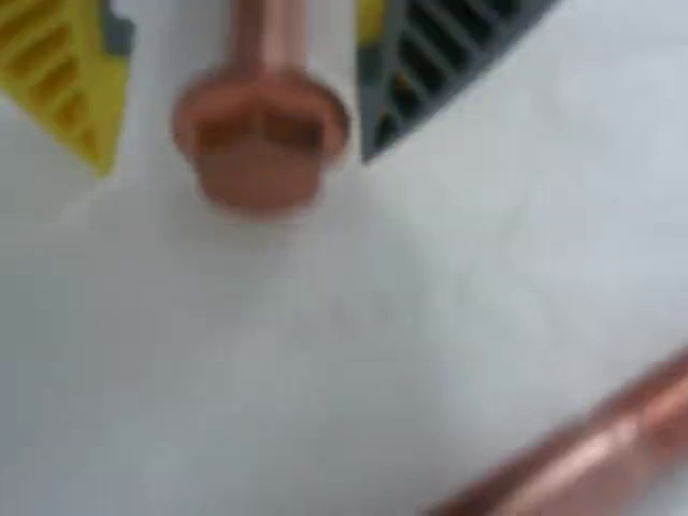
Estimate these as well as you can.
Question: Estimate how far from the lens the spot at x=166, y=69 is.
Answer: 0.120 m

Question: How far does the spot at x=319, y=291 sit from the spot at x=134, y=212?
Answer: 0.055 m

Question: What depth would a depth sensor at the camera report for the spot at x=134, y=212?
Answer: 0.132 m

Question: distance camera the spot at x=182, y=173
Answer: 0.128 m

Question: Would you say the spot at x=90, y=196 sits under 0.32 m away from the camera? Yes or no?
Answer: Yes

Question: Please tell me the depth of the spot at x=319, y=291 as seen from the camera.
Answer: 0.139 m

